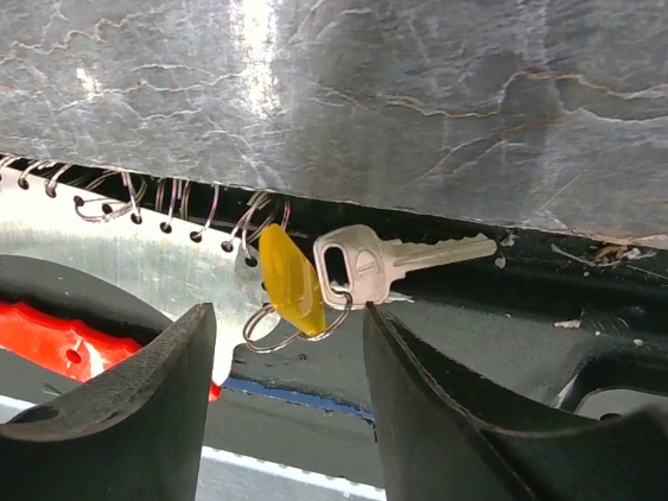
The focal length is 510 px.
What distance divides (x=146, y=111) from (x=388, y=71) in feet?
0.21

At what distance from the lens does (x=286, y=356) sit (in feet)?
0.60

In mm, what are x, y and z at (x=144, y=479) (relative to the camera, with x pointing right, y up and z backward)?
(-29, -35, -76)

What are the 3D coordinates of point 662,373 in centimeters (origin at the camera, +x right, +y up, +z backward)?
(9.3, -3.5, -15.1)

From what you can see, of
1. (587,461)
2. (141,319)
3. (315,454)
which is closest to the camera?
(587,461)

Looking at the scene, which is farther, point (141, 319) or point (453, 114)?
point (141, 319)

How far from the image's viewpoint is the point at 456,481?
0.07 meters

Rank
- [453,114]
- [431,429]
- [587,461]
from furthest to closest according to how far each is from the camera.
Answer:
[453,114] > [431,429] > [587,461]

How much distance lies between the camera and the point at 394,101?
0.12m

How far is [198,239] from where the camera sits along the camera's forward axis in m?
0.15

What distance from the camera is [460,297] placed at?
0.15m

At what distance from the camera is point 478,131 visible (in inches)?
4.60

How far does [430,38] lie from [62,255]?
13.8 cm

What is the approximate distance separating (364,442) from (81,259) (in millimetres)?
127

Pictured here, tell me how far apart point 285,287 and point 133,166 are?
0.191 ft

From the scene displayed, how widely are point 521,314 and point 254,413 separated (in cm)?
11.3

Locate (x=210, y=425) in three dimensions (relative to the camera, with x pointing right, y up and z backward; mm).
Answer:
(-54, -76, -218)

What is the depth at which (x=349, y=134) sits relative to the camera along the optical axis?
0.12 m

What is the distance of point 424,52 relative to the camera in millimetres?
108

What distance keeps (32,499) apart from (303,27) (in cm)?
9.8

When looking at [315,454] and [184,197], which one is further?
[315,454]

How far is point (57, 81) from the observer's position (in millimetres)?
129

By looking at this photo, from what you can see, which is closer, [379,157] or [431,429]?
[431,429]
